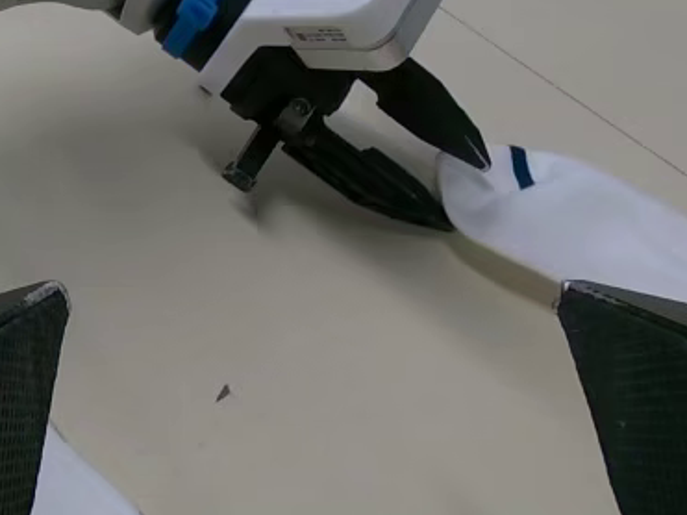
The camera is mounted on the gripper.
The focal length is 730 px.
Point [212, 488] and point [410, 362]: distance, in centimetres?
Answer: 8.1 cm
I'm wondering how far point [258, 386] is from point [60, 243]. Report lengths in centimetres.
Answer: 9.7 cm
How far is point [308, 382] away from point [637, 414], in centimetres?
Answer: 17.0 cm
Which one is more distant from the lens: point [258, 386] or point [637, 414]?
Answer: Point [258, 386]
